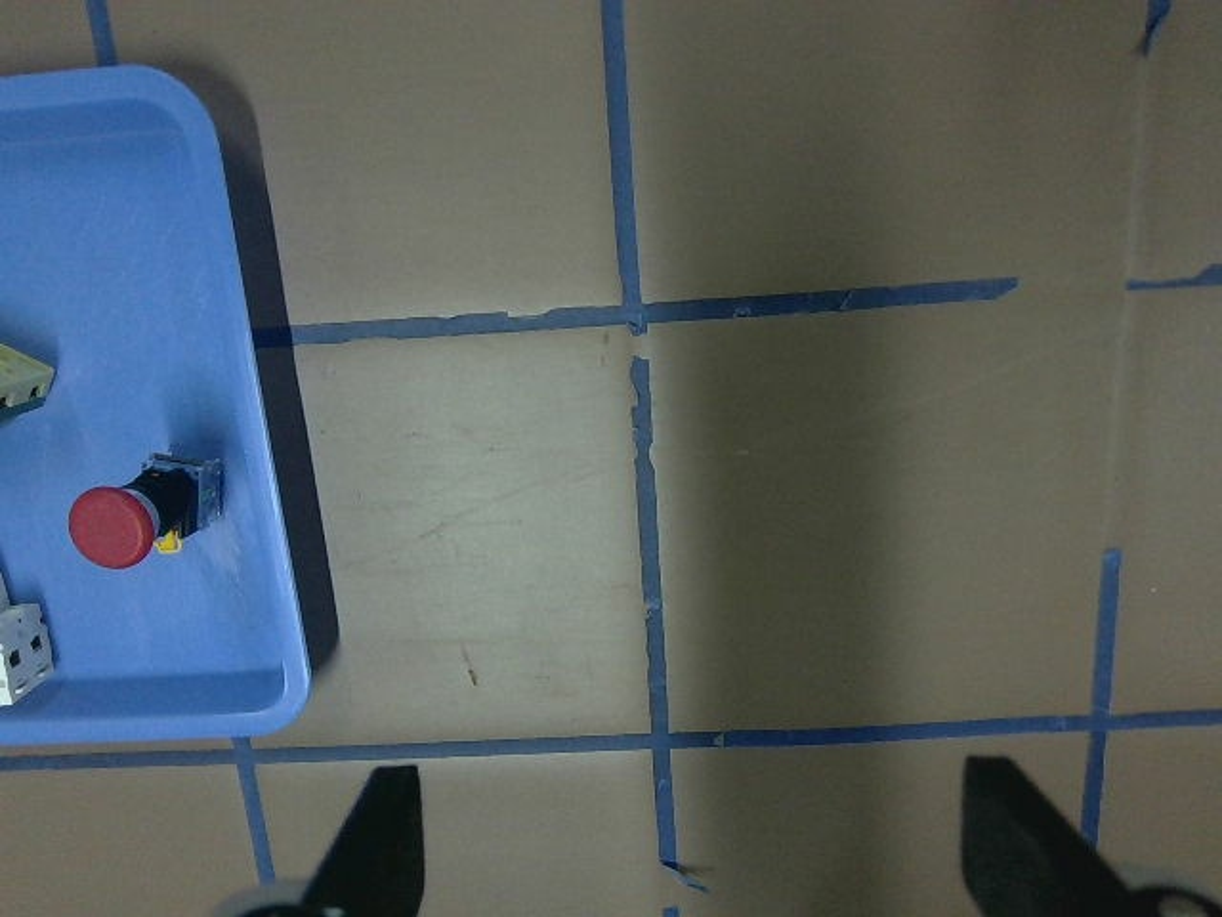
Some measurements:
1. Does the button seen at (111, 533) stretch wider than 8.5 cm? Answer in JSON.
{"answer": false}
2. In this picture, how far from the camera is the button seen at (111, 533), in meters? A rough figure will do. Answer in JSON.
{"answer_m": 0.39}
